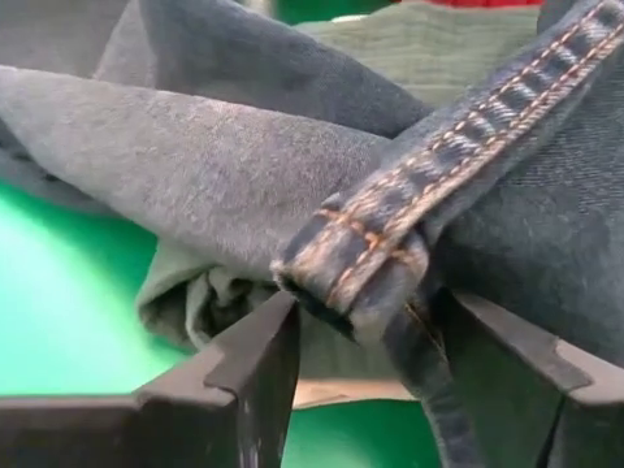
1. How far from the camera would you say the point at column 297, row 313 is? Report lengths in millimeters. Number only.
81
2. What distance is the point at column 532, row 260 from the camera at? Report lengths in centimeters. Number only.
9.2
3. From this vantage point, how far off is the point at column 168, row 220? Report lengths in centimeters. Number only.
13.7
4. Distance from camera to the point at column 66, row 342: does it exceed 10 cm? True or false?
true
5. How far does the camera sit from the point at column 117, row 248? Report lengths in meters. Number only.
0.217
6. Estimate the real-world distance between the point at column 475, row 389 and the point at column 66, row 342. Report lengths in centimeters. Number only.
17.4
